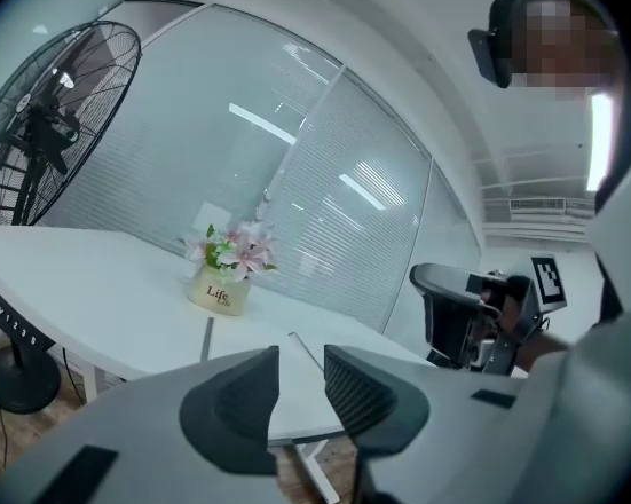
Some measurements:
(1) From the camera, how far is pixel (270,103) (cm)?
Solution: approx. 70.7 centimetres
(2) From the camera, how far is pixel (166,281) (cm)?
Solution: approx. 29.2 centimetres
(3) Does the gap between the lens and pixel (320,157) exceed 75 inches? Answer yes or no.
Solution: no
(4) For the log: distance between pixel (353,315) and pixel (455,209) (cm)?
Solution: approx. 172.4 centimetres
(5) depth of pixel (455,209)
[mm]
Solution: approx. 1658 millimetres
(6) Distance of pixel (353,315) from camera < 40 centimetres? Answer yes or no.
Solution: no
